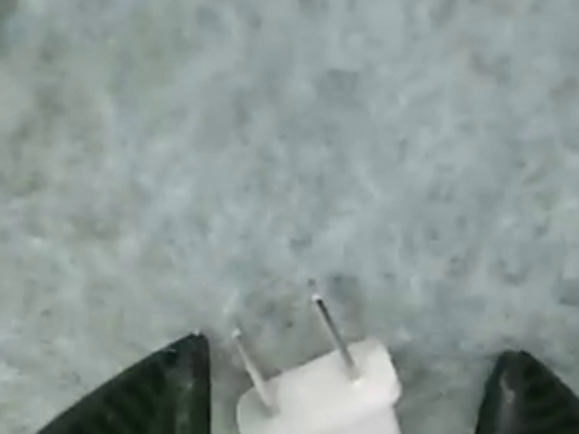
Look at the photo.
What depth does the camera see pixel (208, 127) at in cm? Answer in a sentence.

From the viewpoint of this photo, pixel (208, 127) is 10.9 cm away.

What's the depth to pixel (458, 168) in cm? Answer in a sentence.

Measured from the camera, pixel (458, 168) is 11.1 cm away.

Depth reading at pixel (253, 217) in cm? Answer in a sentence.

The depth of pixel (253, 217) is 11.5 cm.

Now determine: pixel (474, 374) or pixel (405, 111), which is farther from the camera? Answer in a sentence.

Seen from the camera, of pixel (474, 374) and pixel (405, 111) the further one is pixel (474, 374).

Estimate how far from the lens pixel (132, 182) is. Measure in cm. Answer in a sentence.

From the viewpoint of this photo, pixel (132, 182) is 11.3 cm away.

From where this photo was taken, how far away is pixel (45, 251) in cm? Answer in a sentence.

Relative to the camera, pixel (45, 251) sits at a depth of 11.9 cm.

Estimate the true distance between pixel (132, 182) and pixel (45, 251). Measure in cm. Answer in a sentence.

The 3D distance between pixel (132, 182) and pixel (45, 251) comes to 1.9 cm.

